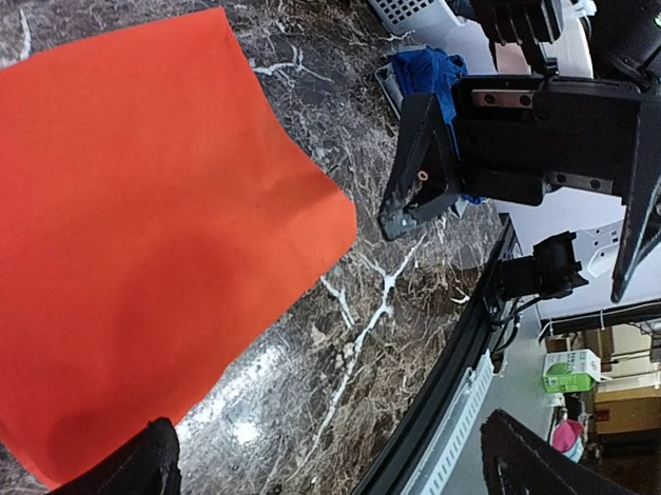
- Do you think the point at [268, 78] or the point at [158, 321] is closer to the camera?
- Between the point at [158, 321] and the point at [268, 78], the nearer to the camera turns out to be the point at [158, 321].
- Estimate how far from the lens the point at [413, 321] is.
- The range from the camera to the point at [413, 321] is 35 cm.
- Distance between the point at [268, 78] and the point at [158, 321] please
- Between the point at [268, 78] and the point at [158, 321], the distance is 22 cm.
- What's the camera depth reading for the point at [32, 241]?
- Measured from the camera, the point at [32, 241] is 11 cm away.
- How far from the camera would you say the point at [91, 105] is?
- The range from the camera to the point at [91, 105] is 14 cm.
